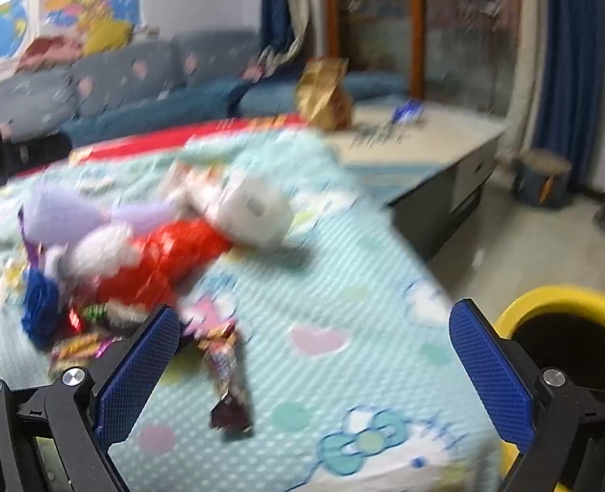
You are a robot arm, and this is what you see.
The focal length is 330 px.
Looking through the camera, the point at (184,459) is about 5.5 inches away.
In camera coordinates, the point at (214,464) has a depth of 5.5 inches.
Relative to the camera, the point at (270,180) sits at a depth of 15.5 inches.
When the point at (439,250) and the point at (290,385) are compared by camera distance, the farther is the point at (439,250).
The range from the camera to the point at (383,58) is 90.1 inches.
